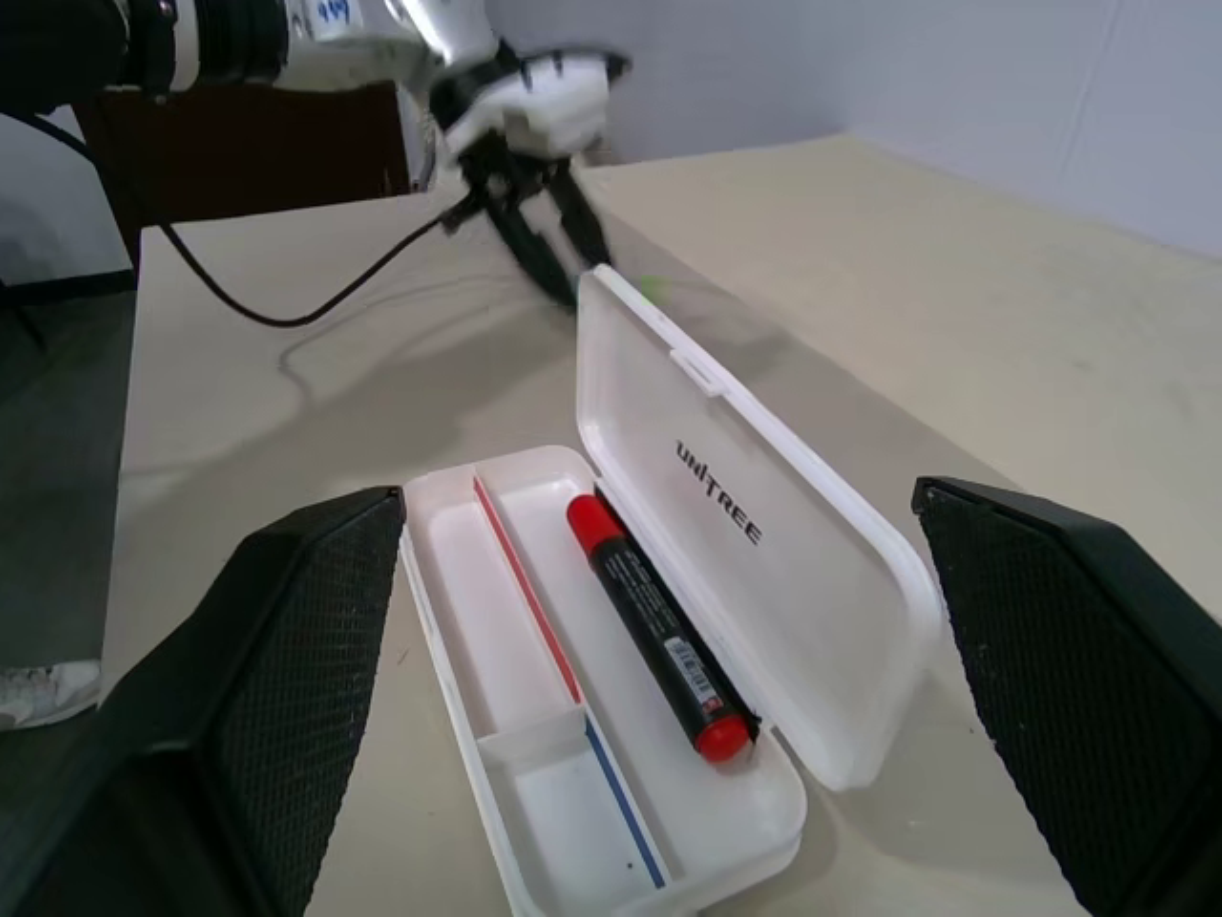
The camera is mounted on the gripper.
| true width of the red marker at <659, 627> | 2.0 cm. |
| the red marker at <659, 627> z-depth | 25.2 cm. |
